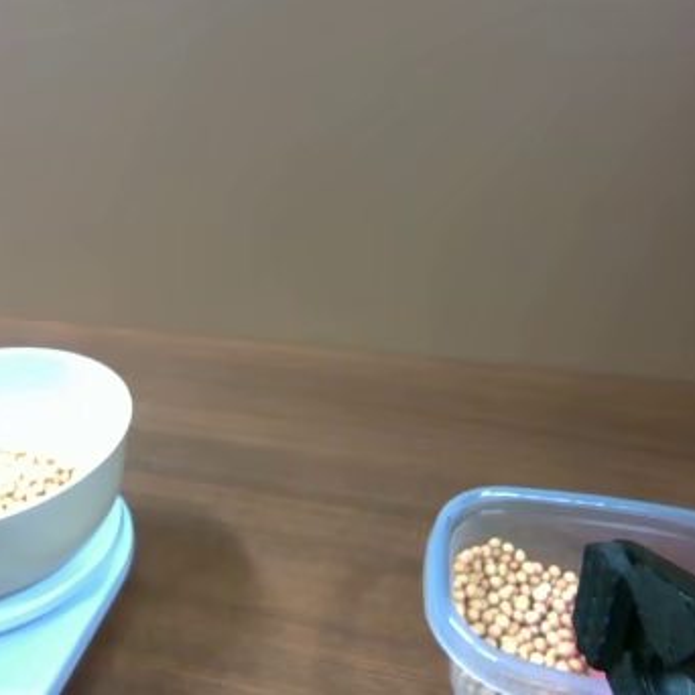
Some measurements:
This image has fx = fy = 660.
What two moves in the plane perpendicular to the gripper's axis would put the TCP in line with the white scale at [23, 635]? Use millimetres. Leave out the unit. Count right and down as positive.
-123, 192

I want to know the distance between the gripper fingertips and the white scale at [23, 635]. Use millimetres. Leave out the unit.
273

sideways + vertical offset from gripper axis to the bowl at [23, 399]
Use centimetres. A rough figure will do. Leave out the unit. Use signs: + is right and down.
-16, 14

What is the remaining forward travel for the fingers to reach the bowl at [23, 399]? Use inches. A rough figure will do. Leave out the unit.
11

